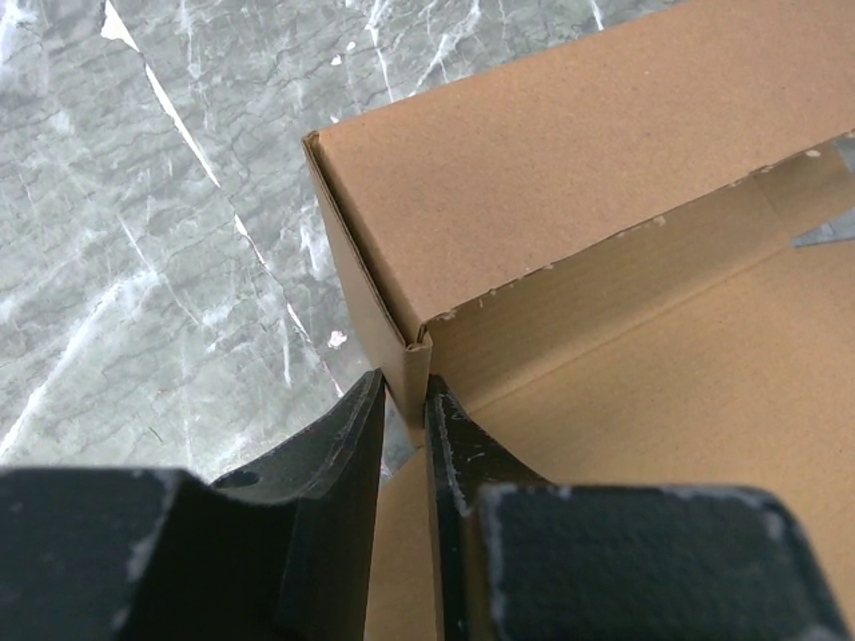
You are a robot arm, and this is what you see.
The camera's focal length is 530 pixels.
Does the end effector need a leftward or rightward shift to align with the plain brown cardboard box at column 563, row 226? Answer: right
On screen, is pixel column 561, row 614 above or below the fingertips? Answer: below
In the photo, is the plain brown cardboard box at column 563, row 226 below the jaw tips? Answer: no
